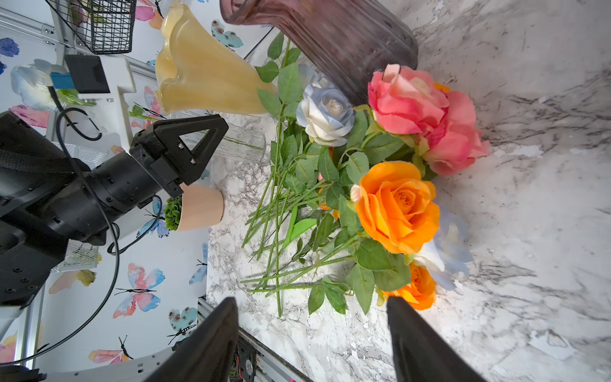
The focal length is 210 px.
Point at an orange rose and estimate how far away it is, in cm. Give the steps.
Location: (397, 211)
Edges: (369, 234), (424, 181)
Size in the image = √((424 - 369)² + (234 - 181)²) = 76 px
True size ≈ 6.7 cm
Depth = focal length × true size / size in the image = 210 × 6.7 / 76 = 18.5 cm
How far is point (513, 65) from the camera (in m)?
0.206
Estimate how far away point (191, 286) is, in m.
0.769
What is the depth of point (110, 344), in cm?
61.8
